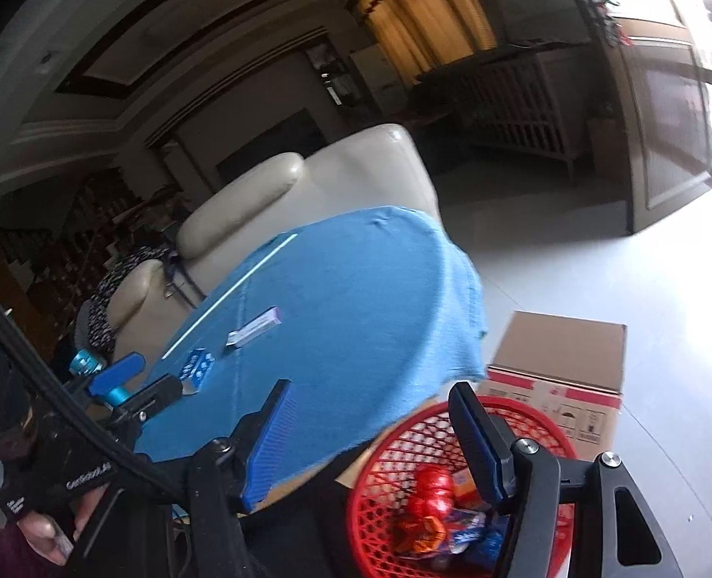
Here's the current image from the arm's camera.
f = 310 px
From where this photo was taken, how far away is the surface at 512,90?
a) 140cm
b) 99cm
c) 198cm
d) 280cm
a) 140cm

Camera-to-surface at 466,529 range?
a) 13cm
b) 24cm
b) 24cm

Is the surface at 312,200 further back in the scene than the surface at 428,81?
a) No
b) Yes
a) No

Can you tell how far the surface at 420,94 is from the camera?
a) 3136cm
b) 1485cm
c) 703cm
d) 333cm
d) 333cm

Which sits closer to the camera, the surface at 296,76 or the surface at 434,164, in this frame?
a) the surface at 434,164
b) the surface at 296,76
a) the surface at 434,164

